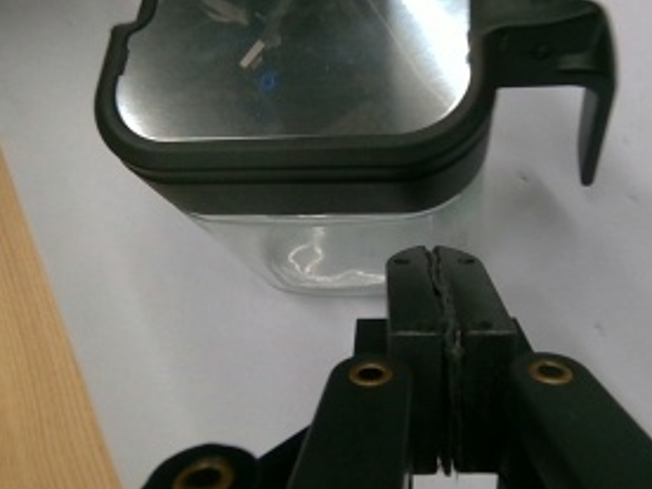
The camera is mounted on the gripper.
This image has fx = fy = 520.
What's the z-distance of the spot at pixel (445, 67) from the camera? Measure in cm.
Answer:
8.7 centimetres from the camera.
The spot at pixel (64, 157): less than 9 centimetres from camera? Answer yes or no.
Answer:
No
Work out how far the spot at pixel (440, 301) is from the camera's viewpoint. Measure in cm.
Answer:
8.4 centimetres, roughly.
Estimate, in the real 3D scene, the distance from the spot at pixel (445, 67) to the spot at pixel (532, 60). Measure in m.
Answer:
My estimate is 0.019 metres.
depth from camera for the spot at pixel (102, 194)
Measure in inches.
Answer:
Approximately 8.0 inches.
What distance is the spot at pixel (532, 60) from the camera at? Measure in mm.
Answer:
Maybe 91 millimetres.
